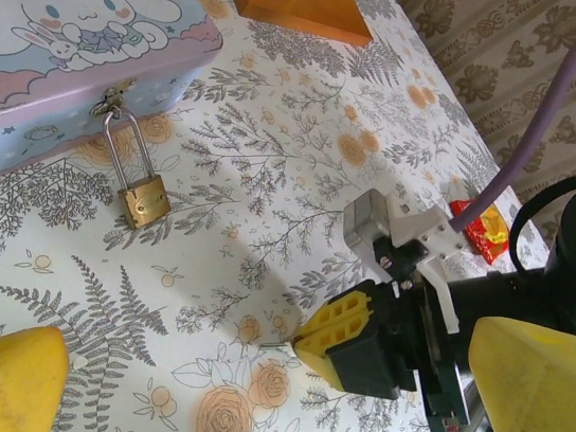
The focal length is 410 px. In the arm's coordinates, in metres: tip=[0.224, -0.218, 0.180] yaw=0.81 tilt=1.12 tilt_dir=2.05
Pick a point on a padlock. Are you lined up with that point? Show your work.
Padlock: at (143, 200)
Going straight down, the gripper lands at: (86, 404)
Gap right in the picture ≈ 0.006 m
Gap up in the picture ≈ 0.112 m
Picture right, in the arm's axes = (cos(yaw), sin(yaw)) = (cos(0.81), sin(0.81)) = (0.689, 0.724)
Picture up, in the arm's axes = (-sin(yaw), cos(yaw)) = (-0.724, 0.689)
Move = gap right * picture right + gap up * picture up = 0.006 * (0.689, 0.724) + 0.112 * (-0.724, 0.689) = (-0.077, 0.082) m
New position = tip + move = (0.224, -0.218) + (-0.077, 0.082) = (0.147, -0.136) m
Distance to move = sqrt((-0.077)^2 + 0.082^2) = 0.112 m
Lined up (within 0.02 m)? 0.112 >= 0.02, so no
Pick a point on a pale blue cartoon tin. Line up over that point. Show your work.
Pale blue cartoon tin: at (23, 33)
Going straight down, the gripper lands at: (86, 404)
Gap right in the picture ≈ -0.081 m
Gap up in the picture ≈ 0.147 m
Picture right, in the arm's axes = (cos(yaw), sin(yaw)) = (cos(0.81), sin(0.81)) = (0.689, 0.724)
Picture up, in the arm's axes = (-sin(yaw), cos(yaw)) = (-0.724, 0.689)
Move = gap right * picture right + gap up * picture up = -0.081 * (0.689, 0.724) + 0.147 * (-0.724, 0.689) = (-0.162, 0.043) m
New position = tip + move = (0.224, -0.218) + (-0.162, 0.043) = (0.062, -0.175) m
Distance to move = sqrt((-0.162)^2 + 0.043^2) = 0.168 m
Lined up before moving (within 0.02 m)? 0.168 >= 0.02, so no
